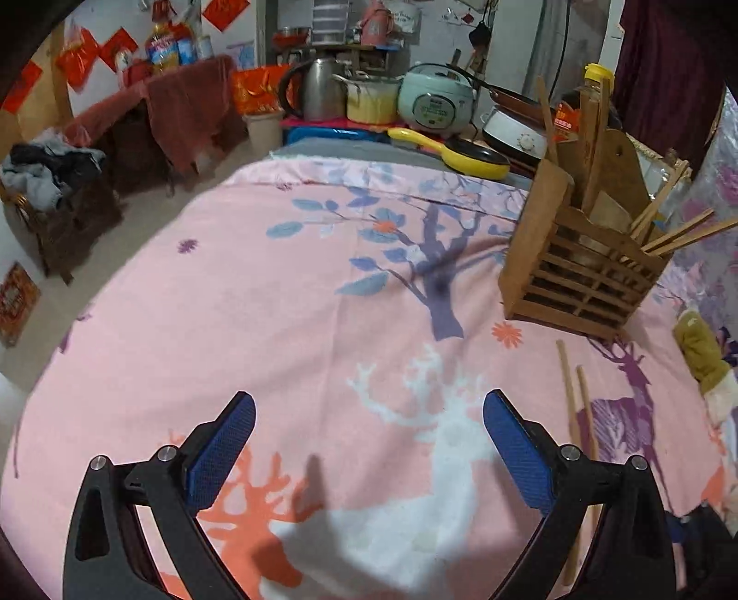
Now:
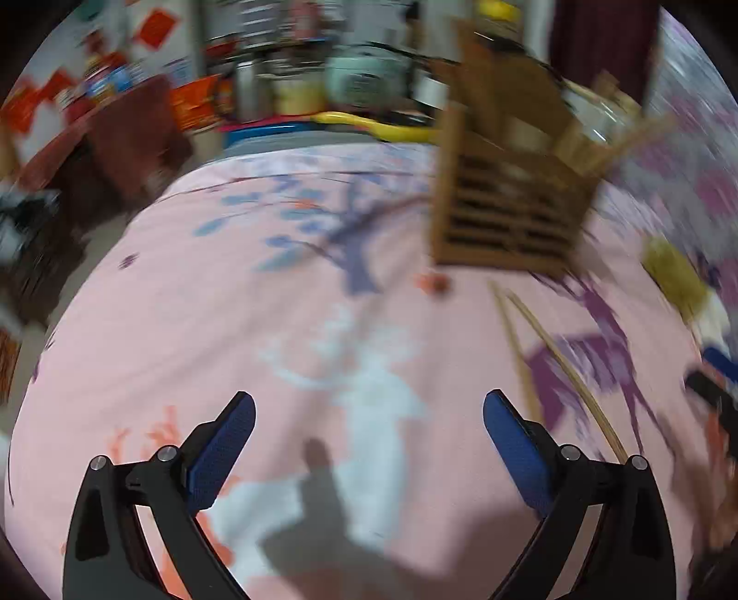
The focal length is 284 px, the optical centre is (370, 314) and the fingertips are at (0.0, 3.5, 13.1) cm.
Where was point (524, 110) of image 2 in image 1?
[609, 182]
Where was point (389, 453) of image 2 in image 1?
[464, 491]
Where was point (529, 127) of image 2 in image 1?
[612, 202]
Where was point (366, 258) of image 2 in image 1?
[448, 298]
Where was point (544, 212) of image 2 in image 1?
[611, 284]
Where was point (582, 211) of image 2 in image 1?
[643, 289]
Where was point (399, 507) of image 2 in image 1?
[464, 538]
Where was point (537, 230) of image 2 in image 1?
[602, 299]
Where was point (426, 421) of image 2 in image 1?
[496, 465]
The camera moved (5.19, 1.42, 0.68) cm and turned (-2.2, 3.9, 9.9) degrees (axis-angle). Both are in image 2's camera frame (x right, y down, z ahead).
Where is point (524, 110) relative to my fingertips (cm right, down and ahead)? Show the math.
Match in image 1: (609, 182)
Lens distortion: too large to triangulate
Depth: about 17.3 cm
Right of the camera: about 13.5 cm
Down from the camera: about -17.9 cm
Offset = (right, down, depth) - fingertips = (13.5, -17.9, 17.3) - (0.0, 3.5, 13.1) = (13.5, -21.4, 4.2) cm
Would the fingertips close on that exact spot? no
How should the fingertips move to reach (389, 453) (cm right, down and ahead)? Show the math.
Match in image 1: (464, 491)
Lens distortion: too large to triangulate
Depth: about 13.9 cm
Right of the camera: about 1.0 cm
Down from the camera: about 7.4 cm
Offset = (right, down, depth) - fingertips = (1.0, 7.4, 13.9) - (0.0, 3.5, 13.1) = (1.0, 3.9, 0.8) cm
Would the fingertips close on that exact spot? no
